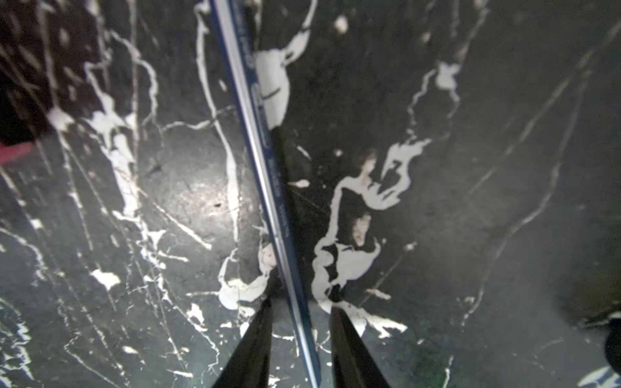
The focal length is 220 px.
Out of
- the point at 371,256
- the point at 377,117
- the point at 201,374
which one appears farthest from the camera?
the point at 201,374

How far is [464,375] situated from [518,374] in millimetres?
25

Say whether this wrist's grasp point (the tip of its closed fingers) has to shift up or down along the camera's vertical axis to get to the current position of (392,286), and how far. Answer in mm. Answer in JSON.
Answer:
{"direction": "up", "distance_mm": 19}

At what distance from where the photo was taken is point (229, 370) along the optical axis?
0.061 metres

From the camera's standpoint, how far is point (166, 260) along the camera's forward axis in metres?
0.079

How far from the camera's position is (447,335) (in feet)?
0.303

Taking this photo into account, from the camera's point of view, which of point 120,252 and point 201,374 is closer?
point 120,252

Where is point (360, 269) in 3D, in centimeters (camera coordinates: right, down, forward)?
(2.1, 2.4, 7.7)

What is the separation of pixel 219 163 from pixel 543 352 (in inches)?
5.99

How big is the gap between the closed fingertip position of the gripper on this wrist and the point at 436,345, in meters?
0.060

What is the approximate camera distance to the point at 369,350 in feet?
0.327

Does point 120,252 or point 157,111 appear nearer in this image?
point 157,111

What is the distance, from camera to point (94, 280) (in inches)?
3.36

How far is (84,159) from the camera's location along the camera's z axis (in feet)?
0.205

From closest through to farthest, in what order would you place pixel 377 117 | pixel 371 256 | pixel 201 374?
1. pixel 377 117
2. pixel 371 256
3. pixel 201 374

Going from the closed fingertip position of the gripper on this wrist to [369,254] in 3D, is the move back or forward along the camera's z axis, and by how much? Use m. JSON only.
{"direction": "back", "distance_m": 0.021}

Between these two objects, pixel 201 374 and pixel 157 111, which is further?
pixel 201 374

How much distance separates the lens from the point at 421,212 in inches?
2.61

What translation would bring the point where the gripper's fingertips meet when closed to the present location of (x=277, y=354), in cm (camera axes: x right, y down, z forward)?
(-1.2, 2.0, 0.9)

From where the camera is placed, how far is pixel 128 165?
0.206 ft

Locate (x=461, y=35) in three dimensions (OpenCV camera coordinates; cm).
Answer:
(3.4, -3.2, 4.7)

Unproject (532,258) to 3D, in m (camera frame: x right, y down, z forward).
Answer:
(0.077, 0.019, 0.072)

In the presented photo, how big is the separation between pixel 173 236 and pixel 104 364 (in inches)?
3.97

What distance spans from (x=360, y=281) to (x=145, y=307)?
9.0cm

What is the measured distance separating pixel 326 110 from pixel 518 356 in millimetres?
133

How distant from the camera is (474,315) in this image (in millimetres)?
86

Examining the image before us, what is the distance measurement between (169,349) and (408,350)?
113 millimetres
